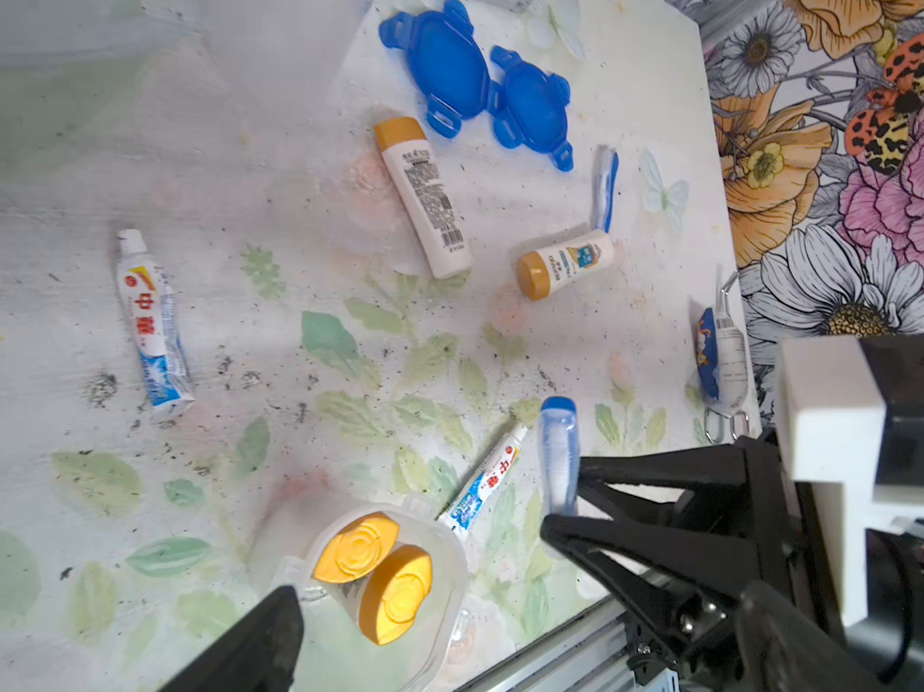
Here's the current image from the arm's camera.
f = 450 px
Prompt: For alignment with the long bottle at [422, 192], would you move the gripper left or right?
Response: left

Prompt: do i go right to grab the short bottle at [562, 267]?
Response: yep

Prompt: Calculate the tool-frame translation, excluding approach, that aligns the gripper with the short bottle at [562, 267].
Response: right by 3.5 centimetres, then down by 3.4 centimetres

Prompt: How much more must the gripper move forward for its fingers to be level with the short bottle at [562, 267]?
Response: 36.4 centimetres

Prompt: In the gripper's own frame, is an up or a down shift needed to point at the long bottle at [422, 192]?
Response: up

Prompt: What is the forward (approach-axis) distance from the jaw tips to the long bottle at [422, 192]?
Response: 30.6 centimetres

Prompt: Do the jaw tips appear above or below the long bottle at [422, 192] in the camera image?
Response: below

